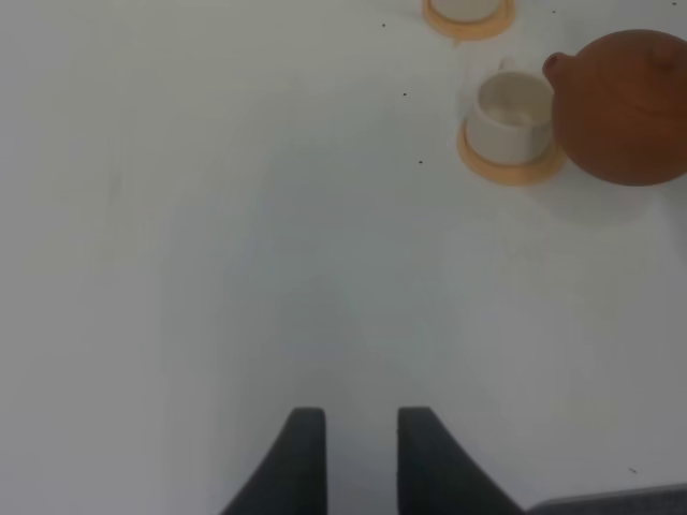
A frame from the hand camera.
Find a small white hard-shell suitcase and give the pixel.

Small white hard-shell suitcase not found.

Is there an orange coaster in this image?

Yes.

